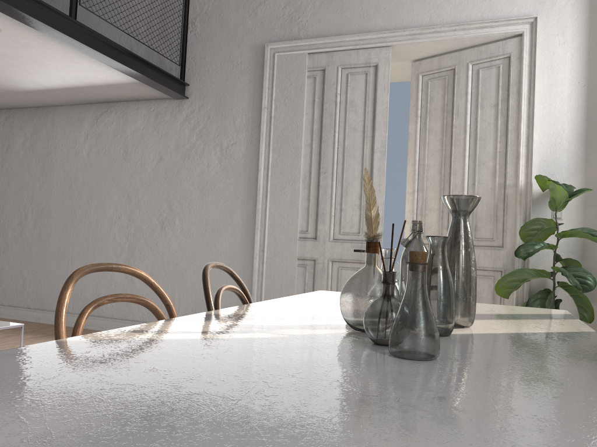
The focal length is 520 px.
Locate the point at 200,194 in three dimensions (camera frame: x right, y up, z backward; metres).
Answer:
(-0.98, 0.33, -5.17)

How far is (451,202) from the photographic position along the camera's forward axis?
151cm

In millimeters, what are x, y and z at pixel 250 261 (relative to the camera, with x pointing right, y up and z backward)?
(-459, -317, -4938)

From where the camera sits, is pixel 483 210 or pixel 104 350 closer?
pixel 104 350

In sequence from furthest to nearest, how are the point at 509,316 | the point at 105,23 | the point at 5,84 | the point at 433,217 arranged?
1. the point at 105,23
2. the point at 5,84
3. the point at 433,217
4. the point at 509,316

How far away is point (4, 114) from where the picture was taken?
20.3ft

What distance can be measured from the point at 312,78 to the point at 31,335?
12.1 feet

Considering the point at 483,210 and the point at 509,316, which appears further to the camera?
the point at 483,210

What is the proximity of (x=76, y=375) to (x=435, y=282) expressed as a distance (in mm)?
870

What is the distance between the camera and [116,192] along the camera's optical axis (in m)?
5.54

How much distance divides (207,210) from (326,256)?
1311mm

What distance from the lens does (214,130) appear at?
16.9ft

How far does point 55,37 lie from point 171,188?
1859mm

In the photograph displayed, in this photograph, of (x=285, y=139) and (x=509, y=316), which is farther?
(x=285, y=139)

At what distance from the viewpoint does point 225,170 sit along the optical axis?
5086 millimetres

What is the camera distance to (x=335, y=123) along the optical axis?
4725 millimetres

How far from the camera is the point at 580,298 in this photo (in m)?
3.66

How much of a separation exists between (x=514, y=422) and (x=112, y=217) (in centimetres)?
540

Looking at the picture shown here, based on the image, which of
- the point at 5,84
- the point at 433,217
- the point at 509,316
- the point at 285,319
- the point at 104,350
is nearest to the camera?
the point at 104,350

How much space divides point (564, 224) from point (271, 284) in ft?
8.26

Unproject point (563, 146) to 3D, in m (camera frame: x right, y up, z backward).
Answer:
(2.07, 0.64, -4.04)

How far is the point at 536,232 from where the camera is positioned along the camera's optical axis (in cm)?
390

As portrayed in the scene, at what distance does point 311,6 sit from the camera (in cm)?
486
